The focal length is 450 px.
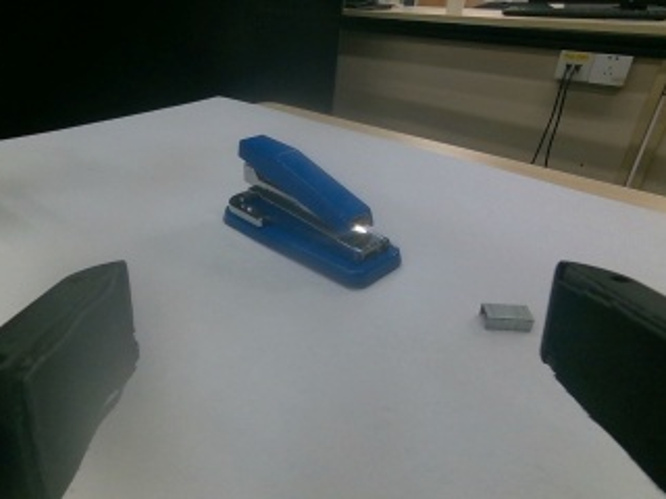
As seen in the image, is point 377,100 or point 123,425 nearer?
point 123,425

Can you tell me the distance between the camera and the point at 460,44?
56.69 inches

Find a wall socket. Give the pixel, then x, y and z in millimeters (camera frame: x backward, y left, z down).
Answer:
(596,67), at (-1291, -715, -498)

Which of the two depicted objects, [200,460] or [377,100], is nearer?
[200,460]

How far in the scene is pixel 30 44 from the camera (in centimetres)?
68.6

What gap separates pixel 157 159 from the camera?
0.45 m

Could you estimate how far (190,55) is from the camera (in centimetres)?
89.4

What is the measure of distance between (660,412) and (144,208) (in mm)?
348

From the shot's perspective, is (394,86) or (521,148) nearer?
(521,148)

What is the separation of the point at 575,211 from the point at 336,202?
0.22 metres

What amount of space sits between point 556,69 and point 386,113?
0.55 meters

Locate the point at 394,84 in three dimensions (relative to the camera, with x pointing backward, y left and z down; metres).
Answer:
(-1.598, -0.211, -0.577)

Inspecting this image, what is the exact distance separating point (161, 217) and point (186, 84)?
674 millimetres

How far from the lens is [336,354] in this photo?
0.22m

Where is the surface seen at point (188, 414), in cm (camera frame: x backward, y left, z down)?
(-18.5, 6.1, 7.0)

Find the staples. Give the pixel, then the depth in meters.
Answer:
(506, 317), 0.247 meters

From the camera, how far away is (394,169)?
44.6cm

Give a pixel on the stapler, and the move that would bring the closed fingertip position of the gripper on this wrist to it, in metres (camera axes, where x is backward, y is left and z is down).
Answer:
(309,211), offset (-0.183, 0.015, -0.031)

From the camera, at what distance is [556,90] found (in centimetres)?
136.3

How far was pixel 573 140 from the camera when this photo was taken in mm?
1391
